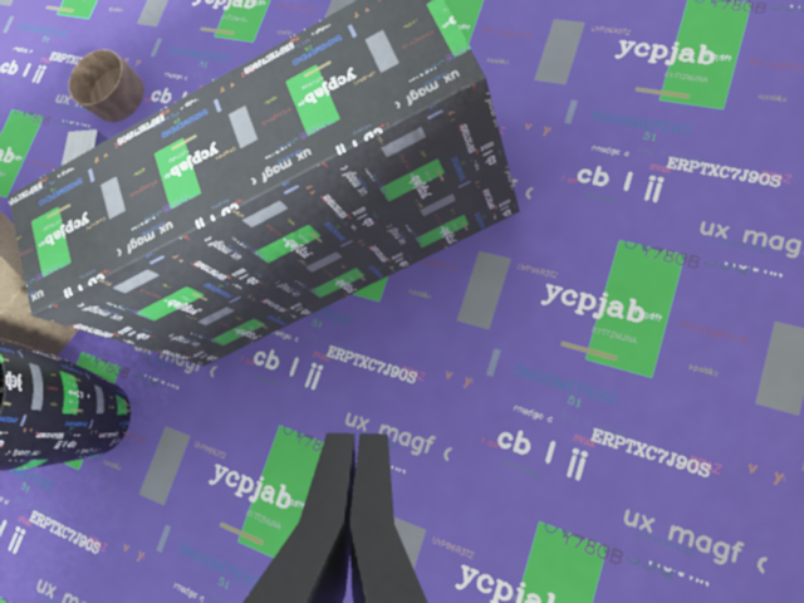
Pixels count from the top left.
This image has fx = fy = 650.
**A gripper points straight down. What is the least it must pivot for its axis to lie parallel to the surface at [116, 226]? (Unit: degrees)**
90

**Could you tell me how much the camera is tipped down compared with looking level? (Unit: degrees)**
68

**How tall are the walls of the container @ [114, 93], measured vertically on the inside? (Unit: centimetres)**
2

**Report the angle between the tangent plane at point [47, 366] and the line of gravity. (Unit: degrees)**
4

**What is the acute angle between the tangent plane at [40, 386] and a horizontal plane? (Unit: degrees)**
87

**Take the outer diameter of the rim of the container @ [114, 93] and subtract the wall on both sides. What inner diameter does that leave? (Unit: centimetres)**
5

